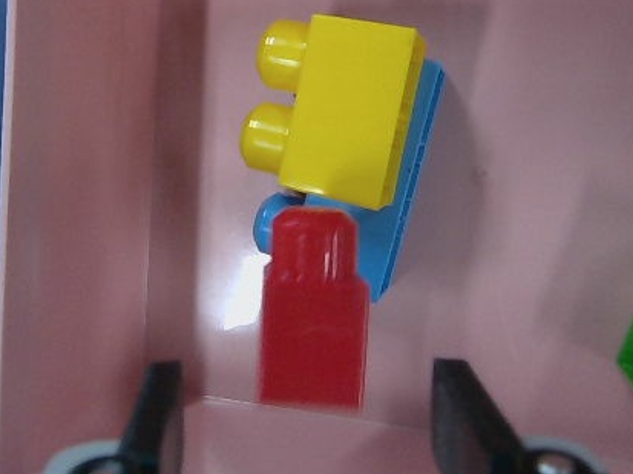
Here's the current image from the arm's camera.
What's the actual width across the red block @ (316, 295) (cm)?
~3.1 cm
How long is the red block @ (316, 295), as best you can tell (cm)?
~5.7 cm
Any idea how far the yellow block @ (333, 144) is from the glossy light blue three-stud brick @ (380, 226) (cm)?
~4.4 cm
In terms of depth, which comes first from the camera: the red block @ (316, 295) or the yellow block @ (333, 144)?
The red block
